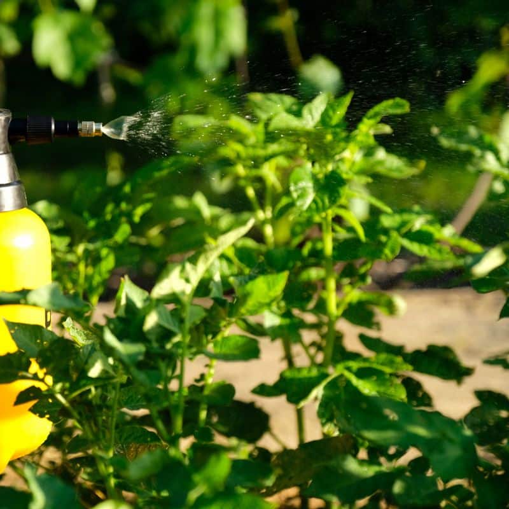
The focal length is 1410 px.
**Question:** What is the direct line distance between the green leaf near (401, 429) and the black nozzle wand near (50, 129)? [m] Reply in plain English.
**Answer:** About 0.366 metres, straight-line.

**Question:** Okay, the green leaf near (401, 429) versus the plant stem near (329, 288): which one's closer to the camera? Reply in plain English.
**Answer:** Going with the green leaf.

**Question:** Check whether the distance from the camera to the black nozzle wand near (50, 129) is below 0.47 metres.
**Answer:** no

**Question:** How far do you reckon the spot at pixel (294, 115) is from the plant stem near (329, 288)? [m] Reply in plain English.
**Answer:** Around 0.142 metres.

